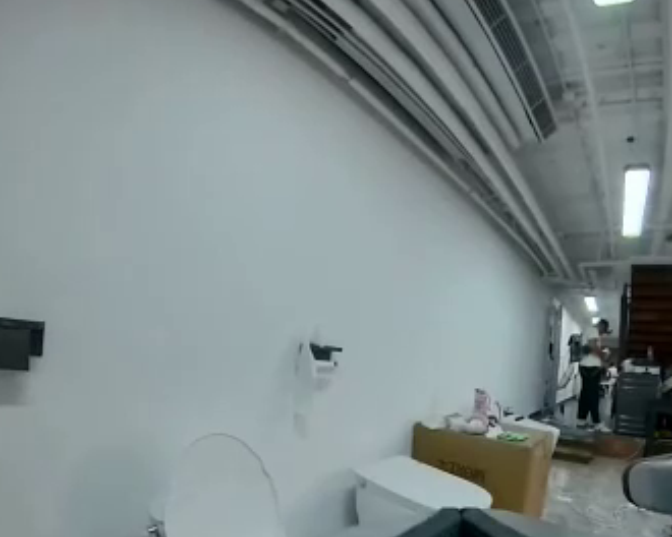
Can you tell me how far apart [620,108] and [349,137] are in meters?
1.85

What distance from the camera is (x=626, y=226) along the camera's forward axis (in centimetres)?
211.8

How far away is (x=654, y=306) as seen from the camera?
289.9 centimetres

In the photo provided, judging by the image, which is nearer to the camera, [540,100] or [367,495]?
[367,495]

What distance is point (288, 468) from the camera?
126.7 cm

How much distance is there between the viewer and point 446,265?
2300 millimetres

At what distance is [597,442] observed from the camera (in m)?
2.24

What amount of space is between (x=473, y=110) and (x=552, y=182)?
5.189 ft

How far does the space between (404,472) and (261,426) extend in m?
0.74

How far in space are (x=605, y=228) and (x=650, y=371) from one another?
2.07 m

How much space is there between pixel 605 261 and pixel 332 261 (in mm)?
3808

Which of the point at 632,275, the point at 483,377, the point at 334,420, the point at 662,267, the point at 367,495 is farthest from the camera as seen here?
the point at 632,275

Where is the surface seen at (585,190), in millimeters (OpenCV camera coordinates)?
(2357, -970, 2477)

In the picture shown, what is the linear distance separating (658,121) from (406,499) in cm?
294.4

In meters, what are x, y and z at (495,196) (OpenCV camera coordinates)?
(1.461, -0.773, 2.756)

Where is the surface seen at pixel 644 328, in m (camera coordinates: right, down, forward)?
(4.464, 0.608, 2.980)

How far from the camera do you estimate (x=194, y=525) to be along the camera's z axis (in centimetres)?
69.5

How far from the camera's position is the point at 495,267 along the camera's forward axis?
2901mm

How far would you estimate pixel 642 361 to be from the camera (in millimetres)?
2782

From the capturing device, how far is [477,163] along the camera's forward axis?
2162 mm

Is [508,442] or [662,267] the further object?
[662,267]

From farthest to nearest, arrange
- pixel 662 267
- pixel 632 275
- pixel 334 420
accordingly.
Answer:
pixel 632 275
pixel 662 267
pixel 334 420

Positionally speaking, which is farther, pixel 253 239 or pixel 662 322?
pixel 662 322
